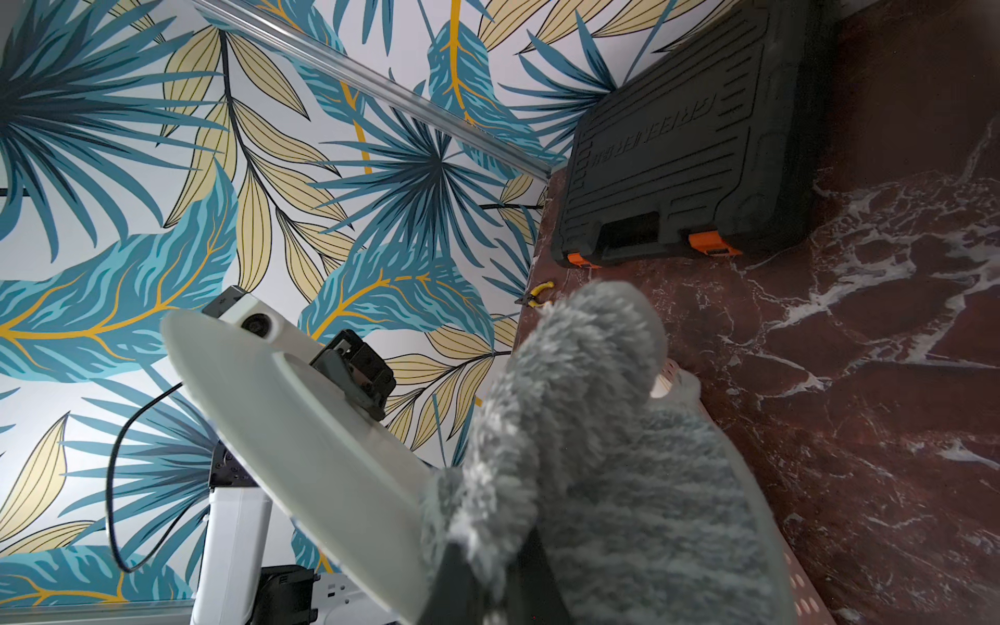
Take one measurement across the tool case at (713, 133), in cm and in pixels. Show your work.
True span ~ 36.7 cm
Endpoints: (575, 133), (822, 133)
Span in pixels = 822 - 575 = 247 px
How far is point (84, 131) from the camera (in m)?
0.563
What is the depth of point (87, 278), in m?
0.571
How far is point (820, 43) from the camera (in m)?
0.350
